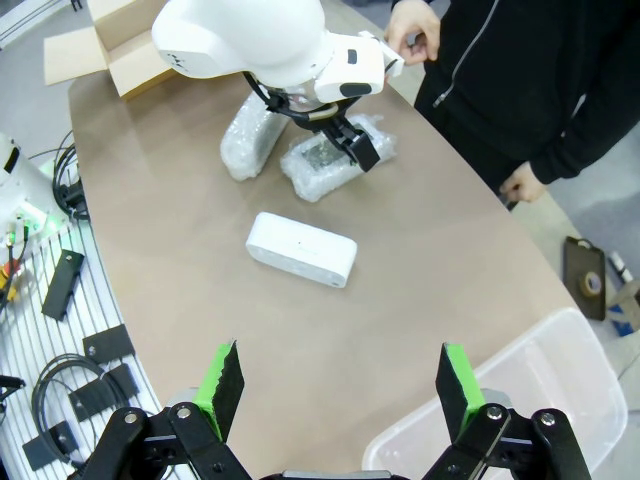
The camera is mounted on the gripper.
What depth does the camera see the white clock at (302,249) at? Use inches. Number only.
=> 17.1
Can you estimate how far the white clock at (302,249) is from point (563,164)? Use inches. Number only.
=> 20.5
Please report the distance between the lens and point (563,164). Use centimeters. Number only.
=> 56.2
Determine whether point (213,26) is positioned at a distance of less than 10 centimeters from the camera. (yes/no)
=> no
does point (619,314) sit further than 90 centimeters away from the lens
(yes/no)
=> yes
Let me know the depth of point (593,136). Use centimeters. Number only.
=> 47.5
